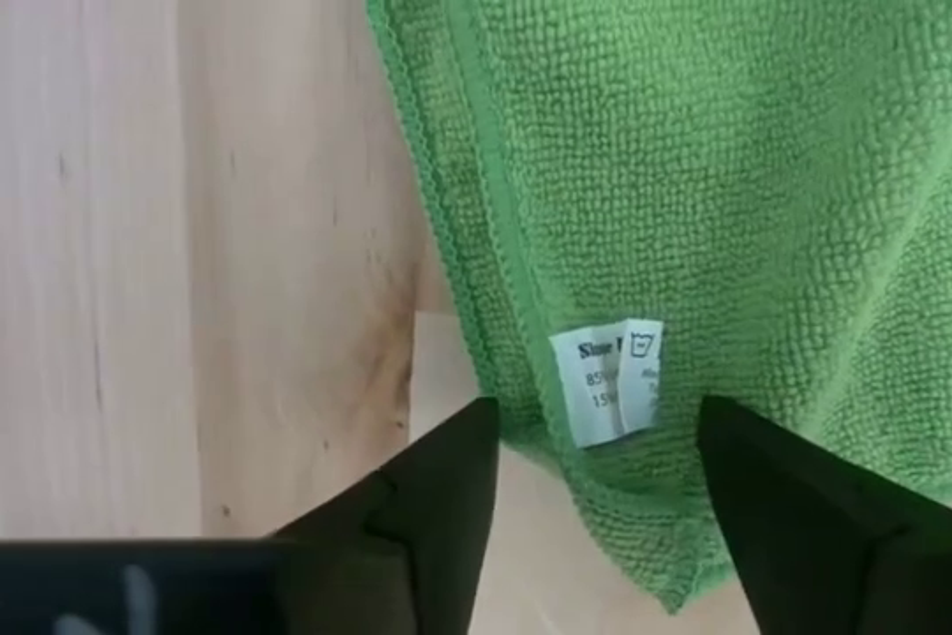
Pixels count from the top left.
Euclidean distance to the small white care label at (609, 383) from fingertips: 10mm.
